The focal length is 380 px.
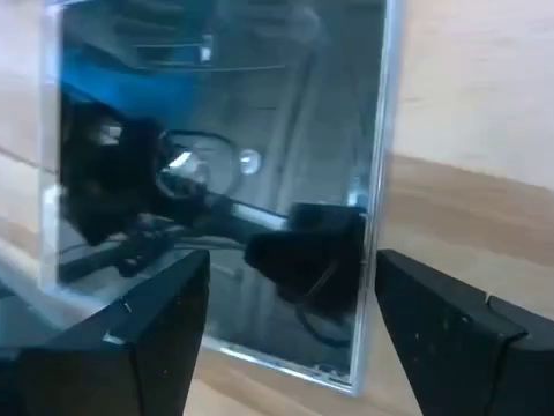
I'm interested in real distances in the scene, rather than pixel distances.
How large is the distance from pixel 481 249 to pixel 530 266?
11 millimetres

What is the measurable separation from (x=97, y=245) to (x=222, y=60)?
0.094m

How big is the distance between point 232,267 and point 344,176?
0.163 feet

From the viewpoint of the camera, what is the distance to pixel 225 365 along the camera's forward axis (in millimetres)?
136

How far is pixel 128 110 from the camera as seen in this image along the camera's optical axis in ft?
0.474

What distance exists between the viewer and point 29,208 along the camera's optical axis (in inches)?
7.03

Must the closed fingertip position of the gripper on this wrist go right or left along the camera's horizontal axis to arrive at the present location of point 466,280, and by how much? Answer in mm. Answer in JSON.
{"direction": "right", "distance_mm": 44}

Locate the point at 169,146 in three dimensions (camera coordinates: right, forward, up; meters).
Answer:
(-0.040, 0.137, 0.023)

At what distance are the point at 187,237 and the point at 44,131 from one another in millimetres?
94

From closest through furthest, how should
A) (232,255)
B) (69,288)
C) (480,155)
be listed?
(480,155)
(232,255)
(69,288)

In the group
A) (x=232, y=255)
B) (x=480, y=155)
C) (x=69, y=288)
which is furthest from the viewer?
(x=69, y=288)

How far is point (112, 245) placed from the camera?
15.4 centimetres

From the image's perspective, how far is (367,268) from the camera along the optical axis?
4.32 inches

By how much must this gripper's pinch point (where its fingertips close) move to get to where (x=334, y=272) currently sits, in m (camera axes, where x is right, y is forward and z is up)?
(0.010, 0.005, -0.001)

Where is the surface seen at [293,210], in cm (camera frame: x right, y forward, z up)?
(0.5, 11.8, -0.1)

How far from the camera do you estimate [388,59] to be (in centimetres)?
10.5

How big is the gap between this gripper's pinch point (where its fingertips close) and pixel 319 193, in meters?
0.024

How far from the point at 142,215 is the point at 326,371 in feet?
0.288

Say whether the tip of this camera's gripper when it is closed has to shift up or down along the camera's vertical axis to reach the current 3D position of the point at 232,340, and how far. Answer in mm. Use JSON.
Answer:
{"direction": "down", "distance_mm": 28}

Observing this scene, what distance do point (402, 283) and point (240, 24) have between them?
0.093 meters

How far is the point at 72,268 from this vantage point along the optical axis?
16.7 cm

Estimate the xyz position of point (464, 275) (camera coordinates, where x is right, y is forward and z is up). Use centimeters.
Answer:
(5.1, 10.3, -1.8)

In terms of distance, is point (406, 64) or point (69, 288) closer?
point (406, 64)

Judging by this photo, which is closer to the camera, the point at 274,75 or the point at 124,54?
the point at 274,75

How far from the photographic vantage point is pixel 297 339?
12.1 cm

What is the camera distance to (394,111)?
106 millimetres

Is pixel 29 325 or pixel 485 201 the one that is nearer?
pixel 485 201
